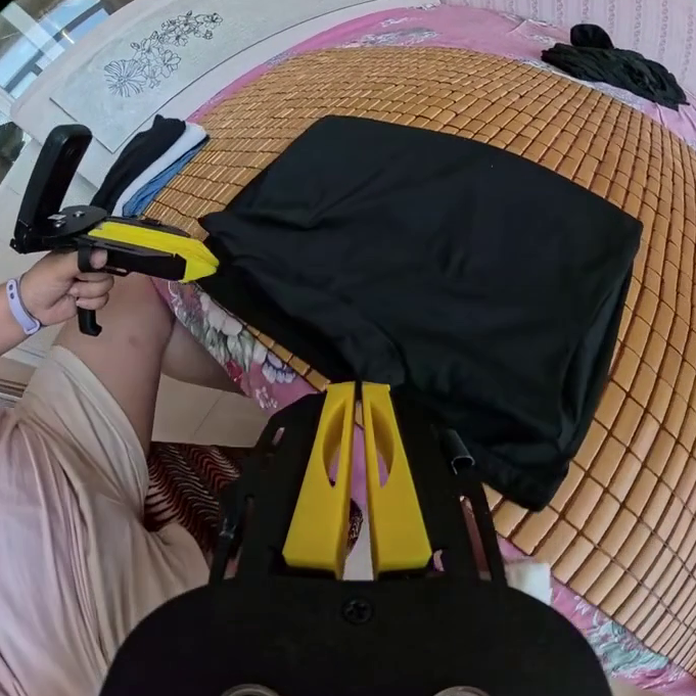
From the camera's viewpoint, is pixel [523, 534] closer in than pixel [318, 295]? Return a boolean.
True
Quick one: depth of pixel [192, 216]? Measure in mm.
416
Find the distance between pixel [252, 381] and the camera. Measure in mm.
295
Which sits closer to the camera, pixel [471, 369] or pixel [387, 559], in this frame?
pixel [387, 559]
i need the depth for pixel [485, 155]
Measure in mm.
278
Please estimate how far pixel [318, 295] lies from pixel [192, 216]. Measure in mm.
327
